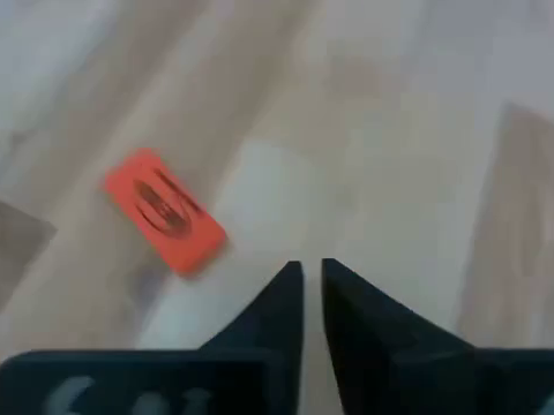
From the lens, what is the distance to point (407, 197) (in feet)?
0.431

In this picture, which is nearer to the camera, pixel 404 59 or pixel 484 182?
pixel 484 182

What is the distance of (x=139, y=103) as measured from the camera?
0.476 ft

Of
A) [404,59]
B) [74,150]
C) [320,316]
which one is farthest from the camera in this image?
[404,59]

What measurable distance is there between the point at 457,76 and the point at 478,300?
0.300ft

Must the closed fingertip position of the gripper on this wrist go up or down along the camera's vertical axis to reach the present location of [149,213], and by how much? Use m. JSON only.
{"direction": "up", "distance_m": 0.018}

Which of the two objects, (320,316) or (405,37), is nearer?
(320,316)

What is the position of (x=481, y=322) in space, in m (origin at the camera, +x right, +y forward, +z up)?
(0.063, 0.115, -0.036)

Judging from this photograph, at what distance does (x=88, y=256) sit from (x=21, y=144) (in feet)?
0.176

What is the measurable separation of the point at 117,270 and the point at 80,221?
23mm

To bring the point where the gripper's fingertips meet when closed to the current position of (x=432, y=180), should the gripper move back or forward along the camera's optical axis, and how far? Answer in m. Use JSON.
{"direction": "forward", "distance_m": 0.025}

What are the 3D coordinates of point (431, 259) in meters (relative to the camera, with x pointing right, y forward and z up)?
(0.051, 0.123, -0.017)

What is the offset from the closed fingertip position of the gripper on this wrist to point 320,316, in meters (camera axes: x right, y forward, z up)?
(0.004, 0.005, -0.013)

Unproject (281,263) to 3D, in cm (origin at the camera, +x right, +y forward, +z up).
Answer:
(0.1, 12.1, -1.8)

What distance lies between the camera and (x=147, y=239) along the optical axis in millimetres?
123

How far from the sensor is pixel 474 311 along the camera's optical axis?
0.116 meters

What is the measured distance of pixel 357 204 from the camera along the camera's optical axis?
0.426ft

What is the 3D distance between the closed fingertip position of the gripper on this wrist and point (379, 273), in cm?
2.6

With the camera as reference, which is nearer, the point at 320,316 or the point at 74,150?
the point at 320,316

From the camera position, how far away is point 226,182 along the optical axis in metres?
0.132

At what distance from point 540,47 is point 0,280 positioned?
226mm

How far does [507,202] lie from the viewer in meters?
0.131

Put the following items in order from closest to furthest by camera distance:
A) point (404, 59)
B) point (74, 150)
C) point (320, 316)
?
point (320, 316)
point (74, 150)
point (404, 59)

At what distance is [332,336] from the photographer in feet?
0.290

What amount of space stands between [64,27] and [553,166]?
0.673 ft

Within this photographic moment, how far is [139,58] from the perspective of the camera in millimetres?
154

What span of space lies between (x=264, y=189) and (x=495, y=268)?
81mm
